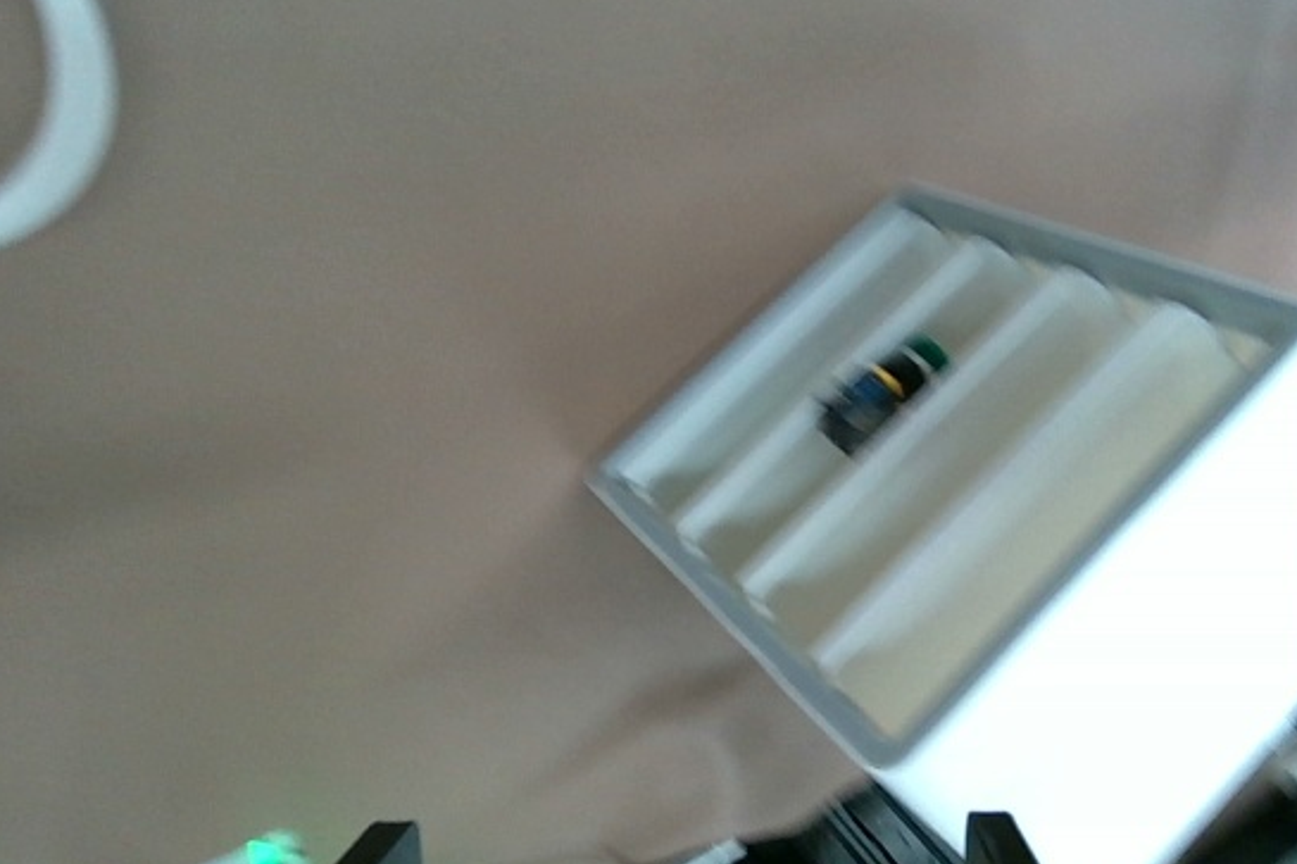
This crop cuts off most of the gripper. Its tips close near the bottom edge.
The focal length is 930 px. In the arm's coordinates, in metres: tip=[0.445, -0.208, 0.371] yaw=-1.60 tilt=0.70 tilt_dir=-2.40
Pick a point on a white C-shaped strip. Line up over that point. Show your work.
White C-shaped strip: pixel (53, 170)
Where the gripper would land: (330, 264)
Offset right in the image: about -0.091 m
Offset up in the image: about 0.058 m
Image right, in the arm's axes = (cos(yaw), sin(yaw)) = (cos(-1.60), sin(-1.60)) = (-0.029, -1.000)
Image up, in the arm's axes = (-sin(yaw), cos(yaw)) = (1.000, -0.029)
Move = offset right * image right + offset up * image up = -0.091 * (-0.029, -1.000) + 0.058 * (1.000, -0.029) = (0.061, 0.089) m
Target = tip + move = (0.445, -0.208) + (0.061, 0.089) = (0.506, -0.119) m
Length of the move = sqrt(0.061^2 + 0.089^2) = 0.108 m
Already lined up (within 0.02 m)? 0.108 >= 0.02, so no
